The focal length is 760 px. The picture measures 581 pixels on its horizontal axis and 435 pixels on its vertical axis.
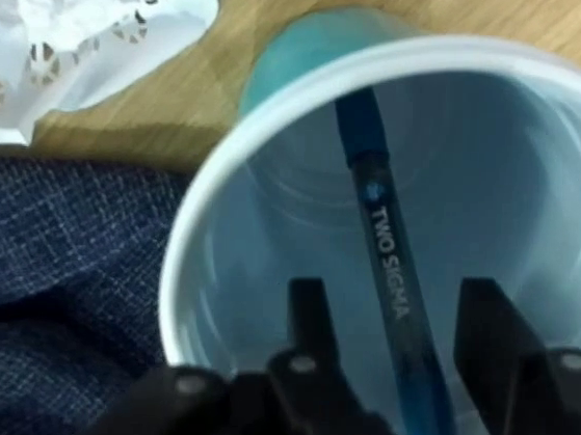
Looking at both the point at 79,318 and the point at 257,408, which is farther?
the point at 79,318

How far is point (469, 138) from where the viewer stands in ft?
0.71

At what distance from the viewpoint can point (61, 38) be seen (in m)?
0.23

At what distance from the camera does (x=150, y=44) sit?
0.23 m

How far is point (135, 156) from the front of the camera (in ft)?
0.84

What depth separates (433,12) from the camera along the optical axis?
0.24 meters

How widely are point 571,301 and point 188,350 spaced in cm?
8.5

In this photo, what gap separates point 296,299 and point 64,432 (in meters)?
0.14

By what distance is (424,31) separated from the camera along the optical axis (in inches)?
9.68

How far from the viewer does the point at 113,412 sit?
111 mm

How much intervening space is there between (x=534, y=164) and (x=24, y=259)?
162 millimetres

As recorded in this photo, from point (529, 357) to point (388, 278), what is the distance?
0.06 m

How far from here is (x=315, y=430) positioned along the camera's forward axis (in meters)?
0.10

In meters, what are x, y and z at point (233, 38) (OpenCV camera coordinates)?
(-0.018, -0.056, 0.242)

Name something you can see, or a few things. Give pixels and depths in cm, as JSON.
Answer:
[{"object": "white-lettered blue pen", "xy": [398, 284], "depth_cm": 18.2}]

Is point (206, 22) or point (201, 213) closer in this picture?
point (201, 213)

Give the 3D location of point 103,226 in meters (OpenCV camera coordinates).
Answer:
(-0.062, 0.003, 0.250)

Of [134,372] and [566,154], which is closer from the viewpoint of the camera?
[566,154]
